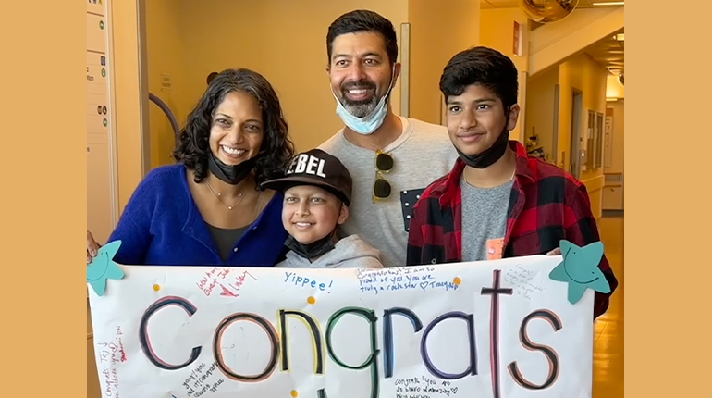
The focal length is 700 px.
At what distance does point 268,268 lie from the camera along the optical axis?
71.0 inches

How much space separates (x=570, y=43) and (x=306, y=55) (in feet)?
16.1

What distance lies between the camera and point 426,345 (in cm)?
175

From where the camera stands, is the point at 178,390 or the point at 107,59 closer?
the point at 178,390

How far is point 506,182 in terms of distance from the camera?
1.87 metres

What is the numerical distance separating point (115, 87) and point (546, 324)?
2.33 m

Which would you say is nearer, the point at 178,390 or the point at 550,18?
the point at 178,390

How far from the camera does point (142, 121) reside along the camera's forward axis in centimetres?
325

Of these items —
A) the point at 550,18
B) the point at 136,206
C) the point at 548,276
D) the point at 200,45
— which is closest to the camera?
the point at 548,276

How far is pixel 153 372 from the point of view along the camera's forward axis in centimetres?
182

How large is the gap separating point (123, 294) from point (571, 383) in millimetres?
1158

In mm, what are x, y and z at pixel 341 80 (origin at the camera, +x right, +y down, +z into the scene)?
(-44, -363, 2143)

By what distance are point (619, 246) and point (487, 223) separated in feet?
29.0

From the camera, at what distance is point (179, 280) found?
181cm

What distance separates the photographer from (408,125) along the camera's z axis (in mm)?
2262

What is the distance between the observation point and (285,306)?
178cm

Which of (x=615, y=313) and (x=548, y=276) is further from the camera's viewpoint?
(x=615, y=313)

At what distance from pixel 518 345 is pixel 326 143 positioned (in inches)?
35.9

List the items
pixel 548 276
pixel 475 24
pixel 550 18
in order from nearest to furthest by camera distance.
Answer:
1. pixel 548 276
2. pixel 550 18
3. pixel 475 24

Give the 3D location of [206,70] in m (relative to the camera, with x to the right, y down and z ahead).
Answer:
(-0.98, -0.84, 4.58)

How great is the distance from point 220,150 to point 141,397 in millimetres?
705

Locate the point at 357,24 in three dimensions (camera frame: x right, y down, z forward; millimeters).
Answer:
(4, -530, 2131)

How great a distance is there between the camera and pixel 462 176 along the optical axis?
194cm
